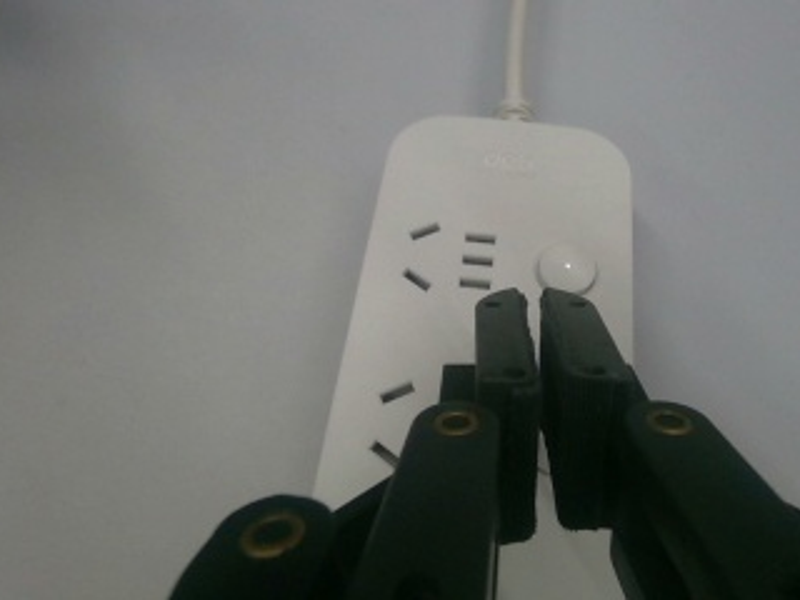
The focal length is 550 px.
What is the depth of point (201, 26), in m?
0.213
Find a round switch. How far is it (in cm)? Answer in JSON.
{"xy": [566, 268], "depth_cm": 13.4}
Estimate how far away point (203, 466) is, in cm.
14.5
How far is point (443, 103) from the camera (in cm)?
19.9
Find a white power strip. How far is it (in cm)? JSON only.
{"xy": [503, 216], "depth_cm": 14.2}
